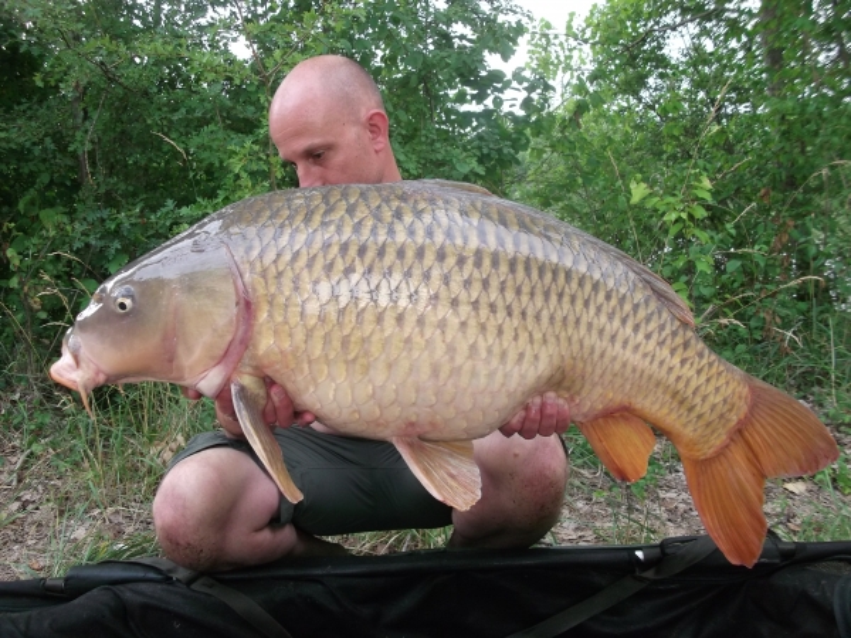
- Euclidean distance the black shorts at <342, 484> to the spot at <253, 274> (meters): 0.48
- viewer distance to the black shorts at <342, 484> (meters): 1.84
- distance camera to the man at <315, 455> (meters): 1.86
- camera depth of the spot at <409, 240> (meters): 1.50
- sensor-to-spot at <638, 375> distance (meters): 1.57
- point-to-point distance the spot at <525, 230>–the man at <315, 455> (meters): 0.55
